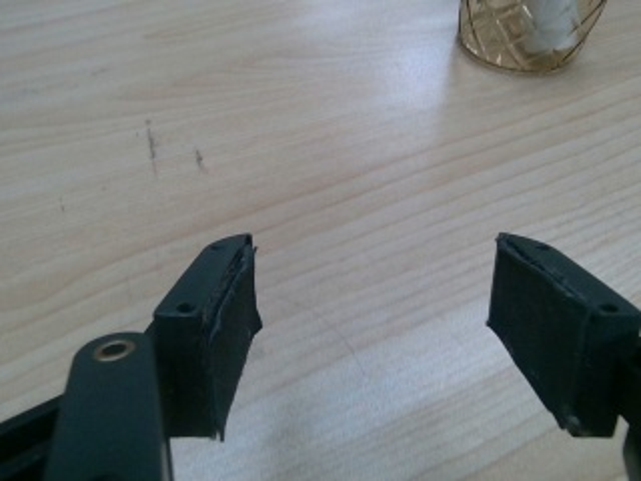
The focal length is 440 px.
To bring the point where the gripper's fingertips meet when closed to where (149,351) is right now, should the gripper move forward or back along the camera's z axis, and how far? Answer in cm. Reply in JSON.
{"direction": "back", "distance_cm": 4.5}

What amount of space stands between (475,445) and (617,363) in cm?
7.9

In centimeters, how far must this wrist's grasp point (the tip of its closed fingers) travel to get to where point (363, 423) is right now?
5.8

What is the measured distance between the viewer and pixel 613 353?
0.227 ft

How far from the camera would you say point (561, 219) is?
0.182 m

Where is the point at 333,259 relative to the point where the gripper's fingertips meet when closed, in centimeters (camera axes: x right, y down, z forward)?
(-0.7, 0.0, 6.2)

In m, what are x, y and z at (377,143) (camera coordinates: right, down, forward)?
(0.028, -0.047, 0.211)

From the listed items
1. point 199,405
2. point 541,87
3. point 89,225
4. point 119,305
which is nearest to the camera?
point 199,405

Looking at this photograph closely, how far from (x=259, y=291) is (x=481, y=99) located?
155 mm

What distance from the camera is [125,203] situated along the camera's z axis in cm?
19.6

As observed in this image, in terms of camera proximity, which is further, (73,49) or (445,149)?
(73,49)

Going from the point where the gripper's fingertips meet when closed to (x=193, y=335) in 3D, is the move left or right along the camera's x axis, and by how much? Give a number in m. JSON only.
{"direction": "left", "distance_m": 0.033}

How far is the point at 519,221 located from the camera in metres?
0.182

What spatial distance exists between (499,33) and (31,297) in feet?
0.814

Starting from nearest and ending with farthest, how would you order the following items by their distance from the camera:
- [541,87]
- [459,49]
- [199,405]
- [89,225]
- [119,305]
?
[199,405] < [119,305] < [89,225] < [541,87] < [459,49]

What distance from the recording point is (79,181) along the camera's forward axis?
0.205 meters

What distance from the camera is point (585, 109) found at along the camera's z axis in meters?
0.220

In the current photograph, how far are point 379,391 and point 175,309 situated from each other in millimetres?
94

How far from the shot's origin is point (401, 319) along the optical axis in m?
0.160

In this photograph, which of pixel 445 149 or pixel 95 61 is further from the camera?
pixel 95 61

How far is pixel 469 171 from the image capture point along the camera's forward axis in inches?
7.83

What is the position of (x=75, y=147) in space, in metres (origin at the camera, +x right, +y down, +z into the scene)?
(-0.122, -0.046, 0.218)

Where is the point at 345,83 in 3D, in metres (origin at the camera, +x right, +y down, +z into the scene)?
(0.014, -0.086, 0.238)

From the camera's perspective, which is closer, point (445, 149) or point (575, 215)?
point (575, 215)

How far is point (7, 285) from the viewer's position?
0.574 feet

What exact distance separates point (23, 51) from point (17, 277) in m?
0.169

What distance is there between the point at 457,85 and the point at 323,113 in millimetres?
76
